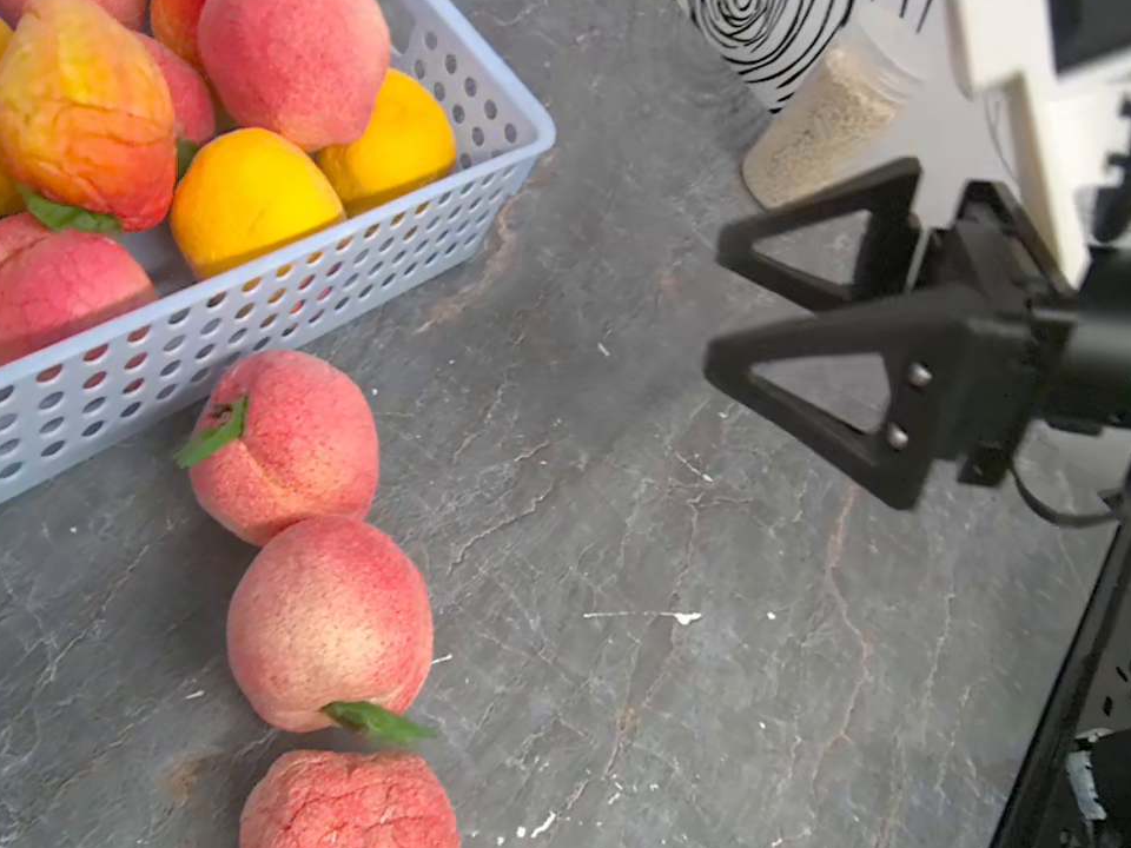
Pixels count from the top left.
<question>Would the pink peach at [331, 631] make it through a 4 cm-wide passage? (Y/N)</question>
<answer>N</answer>
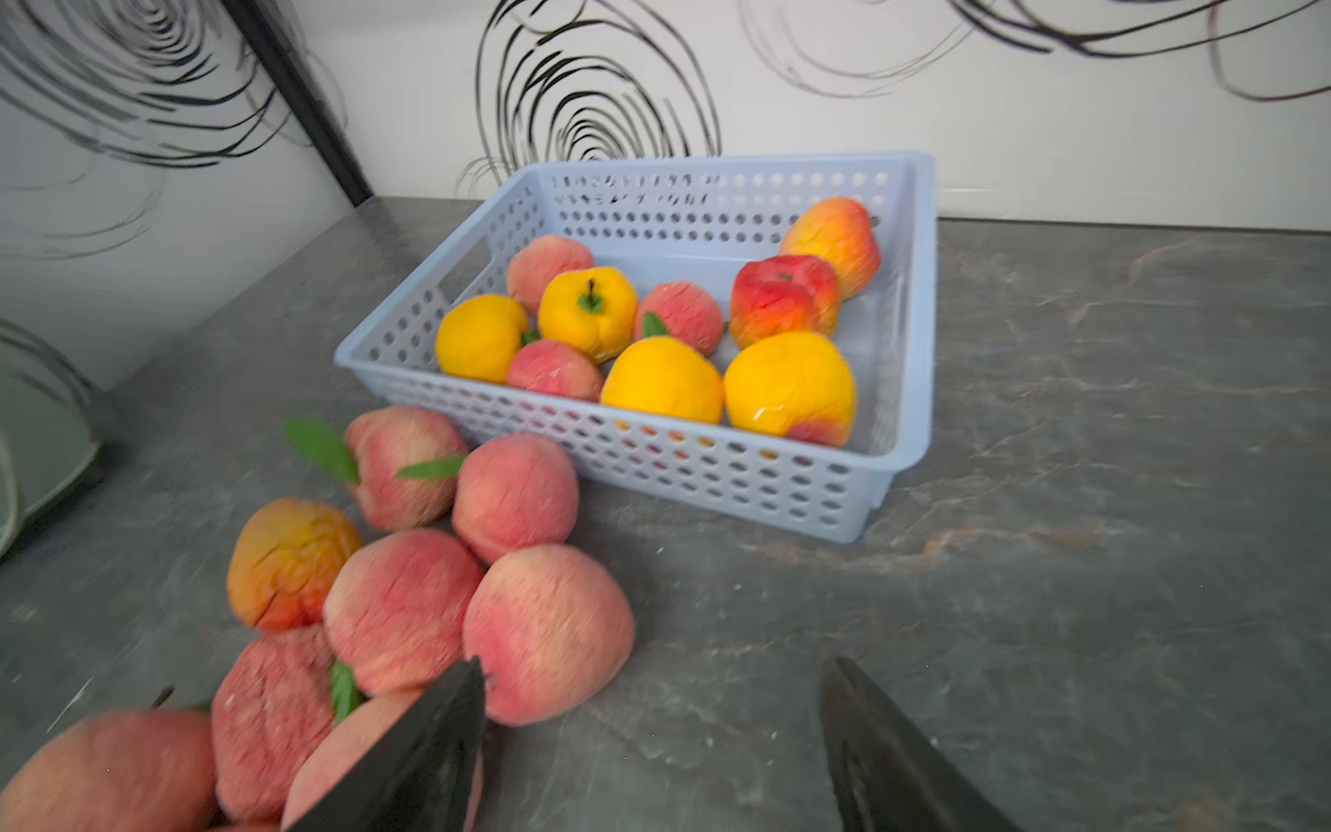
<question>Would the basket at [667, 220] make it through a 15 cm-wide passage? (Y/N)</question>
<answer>N</answer>
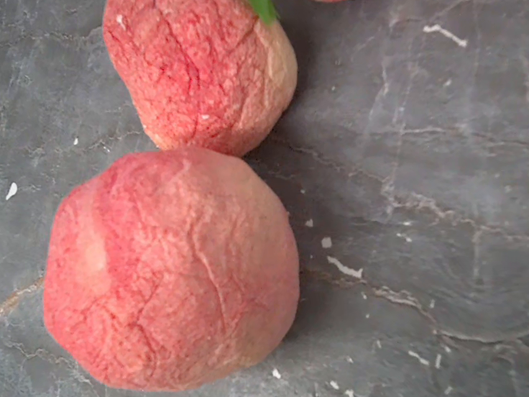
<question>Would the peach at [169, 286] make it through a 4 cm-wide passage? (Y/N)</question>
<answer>N</answer>
